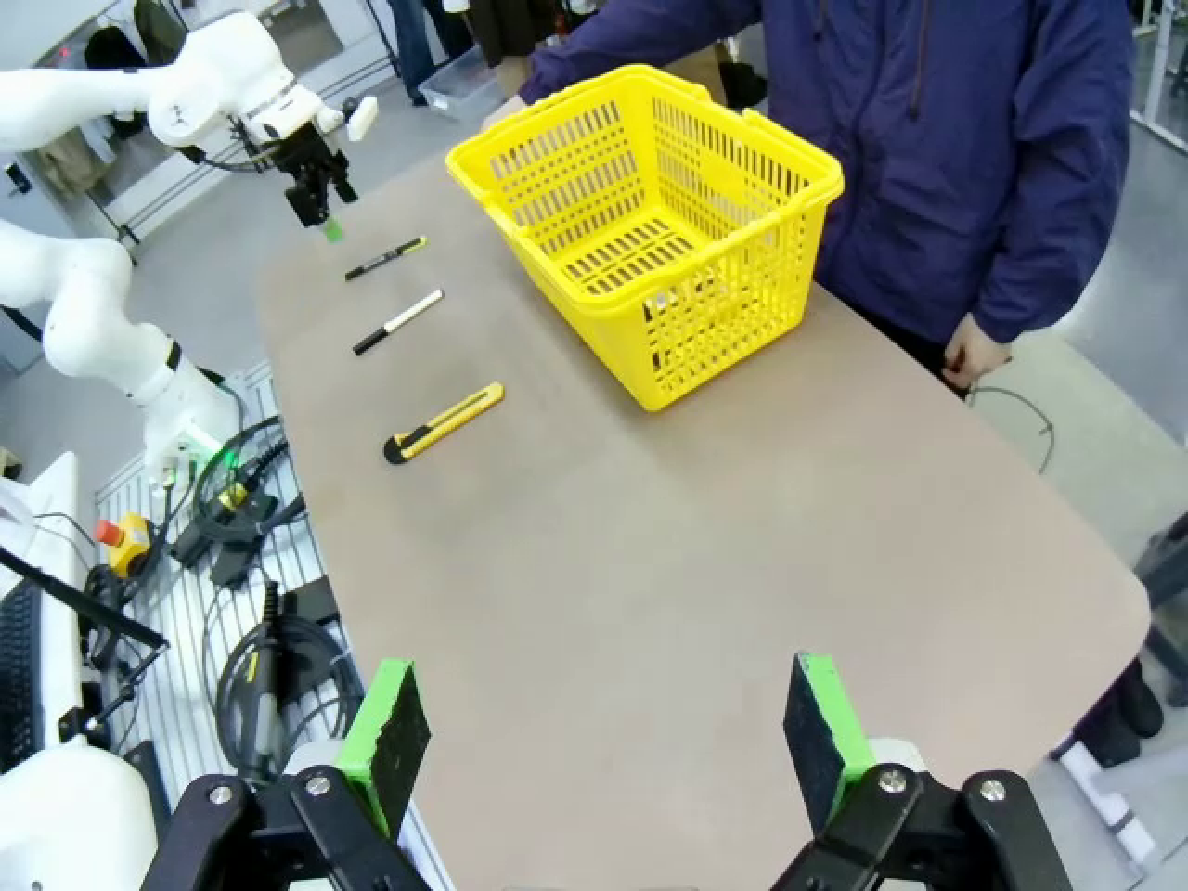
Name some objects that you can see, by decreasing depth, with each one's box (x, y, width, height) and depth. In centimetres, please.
- clear plastic bin: [420, 46, 85, 77], 303.8 cm
- yellow plastic basket: [447, 65, 396, 345], 77.6 cm
- yellow utility knife: [382, 382, 123, 82], 69.2 cm

